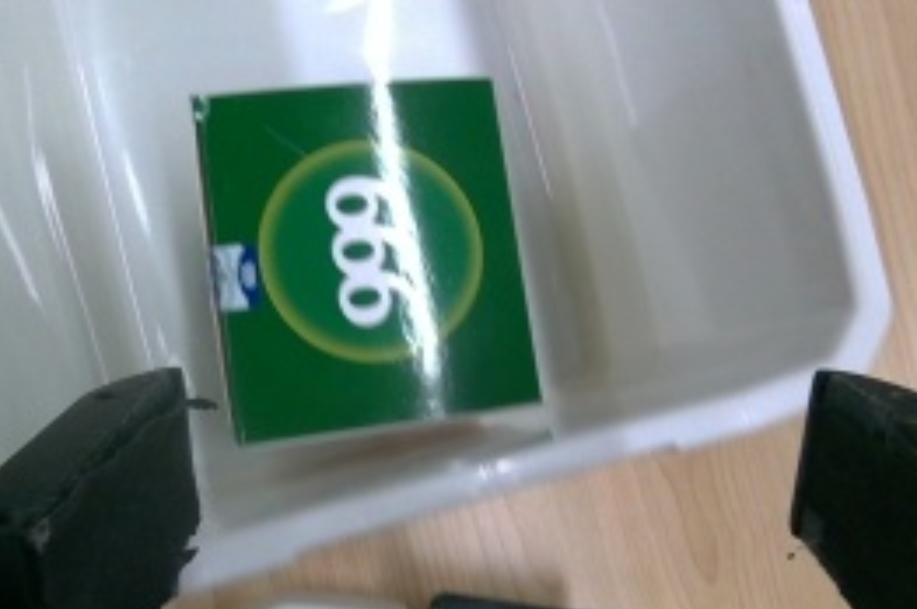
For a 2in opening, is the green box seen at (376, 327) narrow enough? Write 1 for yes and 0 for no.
0
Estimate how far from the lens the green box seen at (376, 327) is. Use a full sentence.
Along the camera's viewing axis, the green box seen at (376, 327) is 0.18m out.
